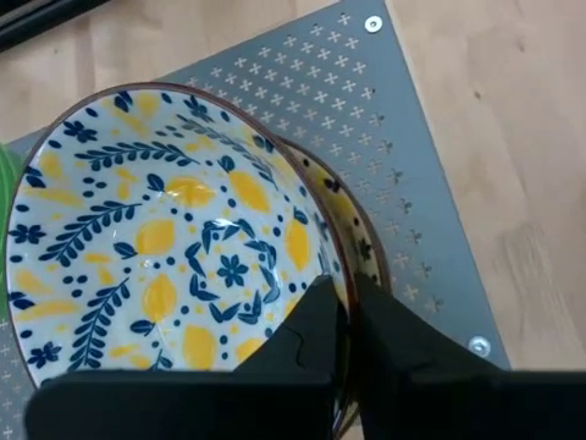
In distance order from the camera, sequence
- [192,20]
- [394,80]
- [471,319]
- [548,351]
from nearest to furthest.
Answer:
[471,319] < [394,80] < [548,351] < [192,20]

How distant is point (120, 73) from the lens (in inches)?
17.73

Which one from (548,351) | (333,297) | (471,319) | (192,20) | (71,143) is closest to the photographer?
(333,297)

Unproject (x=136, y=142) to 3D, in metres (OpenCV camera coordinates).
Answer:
(-0.057, -0.028, 0.142)

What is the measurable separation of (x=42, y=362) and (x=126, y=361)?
2.8 centimetres

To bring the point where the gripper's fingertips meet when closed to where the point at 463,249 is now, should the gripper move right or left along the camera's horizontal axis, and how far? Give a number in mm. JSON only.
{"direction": "right", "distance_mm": 69}

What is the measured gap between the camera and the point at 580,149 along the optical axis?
0.978ft

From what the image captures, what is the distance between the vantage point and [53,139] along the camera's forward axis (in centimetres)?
13.7

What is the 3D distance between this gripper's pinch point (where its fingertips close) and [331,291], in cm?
1.7

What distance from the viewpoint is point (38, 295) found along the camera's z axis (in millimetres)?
146

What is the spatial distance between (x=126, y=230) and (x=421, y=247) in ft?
0.442

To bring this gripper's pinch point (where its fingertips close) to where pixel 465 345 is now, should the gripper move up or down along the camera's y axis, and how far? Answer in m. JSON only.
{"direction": "down", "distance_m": 0.038}

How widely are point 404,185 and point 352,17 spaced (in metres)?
0.105

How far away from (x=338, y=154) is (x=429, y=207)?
0.181 feet

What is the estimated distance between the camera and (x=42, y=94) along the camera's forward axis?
0.482 m

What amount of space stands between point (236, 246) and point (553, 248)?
10.14 inches

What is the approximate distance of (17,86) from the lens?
1.636ft

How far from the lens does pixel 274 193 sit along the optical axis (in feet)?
0.440

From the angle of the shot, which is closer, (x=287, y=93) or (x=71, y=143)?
(x=71, y=143)

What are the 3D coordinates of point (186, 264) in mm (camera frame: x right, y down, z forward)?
(-42, 18, 156)

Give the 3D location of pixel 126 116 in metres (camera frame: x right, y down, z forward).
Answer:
(-0.056, -0.035, 0.133)

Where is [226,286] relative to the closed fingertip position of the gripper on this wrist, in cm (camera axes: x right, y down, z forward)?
(-3.7, 0.7, 4.2)

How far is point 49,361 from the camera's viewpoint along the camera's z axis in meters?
0.142

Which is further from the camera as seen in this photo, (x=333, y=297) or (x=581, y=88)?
(x=581, y=88)

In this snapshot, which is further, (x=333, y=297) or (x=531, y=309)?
(x=531, y=309)

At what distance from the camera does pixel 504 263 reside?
11.67 inches

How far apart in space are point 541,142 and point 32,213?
343 mm
